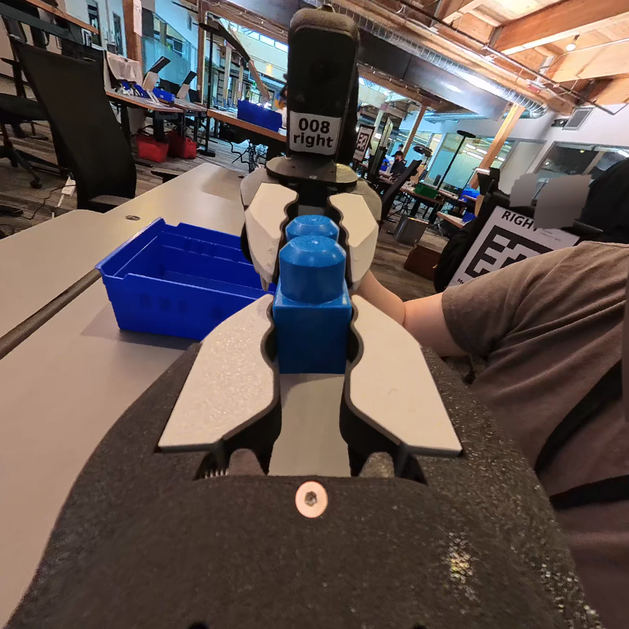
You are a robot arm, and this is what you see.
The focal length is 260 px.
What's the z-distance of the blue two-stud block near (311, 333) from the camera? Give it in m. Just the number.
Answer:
0.111
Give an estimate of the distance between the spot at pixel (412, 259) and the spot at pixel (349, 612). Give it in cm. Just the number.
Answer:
343.2
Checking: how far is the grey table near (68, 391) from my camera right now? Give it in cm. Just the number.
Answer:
28.8
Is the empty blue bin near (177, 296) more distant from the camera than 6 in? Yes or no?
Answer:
yes
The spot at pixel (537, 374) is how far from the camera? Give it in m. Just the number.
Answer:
0.310
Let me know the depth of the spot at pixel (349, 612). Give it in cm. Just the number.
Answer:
3.8
